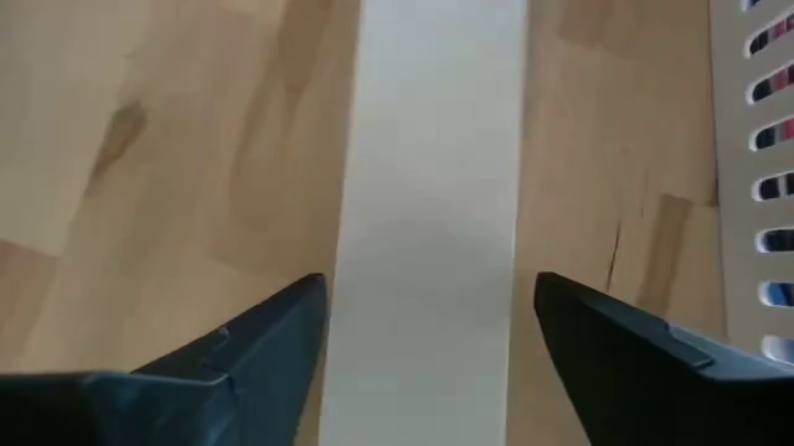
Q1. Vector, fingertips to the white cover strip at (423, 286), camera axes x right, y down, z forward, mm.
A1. [-2, 0, 13]

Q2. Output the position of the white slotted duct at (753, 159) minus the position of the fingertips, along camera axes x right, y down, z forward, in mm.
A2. [99, -39, 12]

